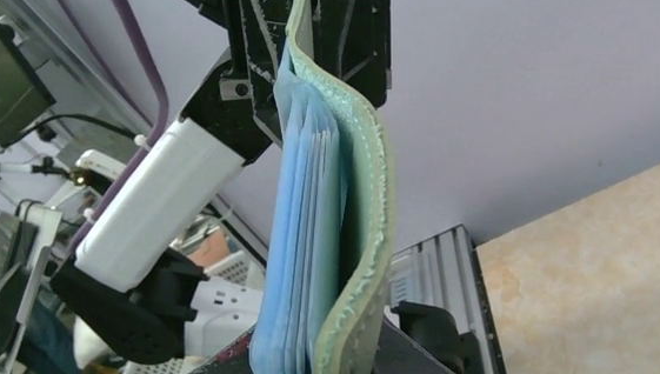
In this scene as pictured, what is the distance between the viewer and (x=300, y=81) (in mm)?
105

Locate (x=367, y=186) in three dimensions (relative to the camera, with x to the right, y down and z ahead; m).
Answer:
(0.006, 0.000, 0.084)

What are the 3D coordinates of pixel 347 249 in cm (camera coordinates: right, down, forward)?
(0.3, 1.1, 8.5)

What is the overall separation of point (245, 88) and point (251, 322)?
0.275 m

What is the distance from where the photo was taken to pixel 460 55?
25.37 inches

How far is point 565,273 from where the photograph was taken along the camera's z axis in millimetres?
599

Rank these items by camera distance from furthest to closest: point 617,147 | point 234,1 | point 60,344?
point 60,344 > point 617,147 > point 234,1

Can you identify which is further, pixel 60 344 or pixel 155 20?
pixel 60 344

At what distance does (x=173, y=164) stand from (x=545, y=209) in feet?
1.913

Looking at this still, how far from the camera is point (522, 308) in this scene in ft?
1.965

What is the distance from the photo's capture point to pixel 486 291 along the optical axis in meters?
0.657

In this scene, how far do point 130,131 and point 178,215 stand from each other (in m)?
0.379

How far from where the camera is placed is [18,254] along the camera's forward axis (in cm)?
56.9

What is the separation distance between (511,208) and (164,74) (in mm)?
527

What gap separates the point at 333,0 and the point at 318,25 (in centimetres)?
1.1

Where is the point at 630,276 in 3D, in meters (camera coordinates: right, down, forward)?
(0.330, 0.099, 0.543)

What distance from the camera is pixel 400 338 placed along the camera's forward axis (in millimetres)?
97

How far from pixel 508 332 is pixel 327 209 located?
1.876 feet

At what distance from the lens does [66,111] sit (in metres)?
0.699

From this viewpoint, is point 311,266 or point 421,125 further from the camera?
point 421,125

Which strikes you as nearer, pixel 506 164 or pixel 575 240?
pixel 575 240

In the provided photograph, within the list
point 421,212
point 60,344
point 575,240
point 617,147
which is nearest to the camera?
point 575,240

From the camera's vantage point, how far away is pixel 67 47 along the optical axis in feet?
2.154
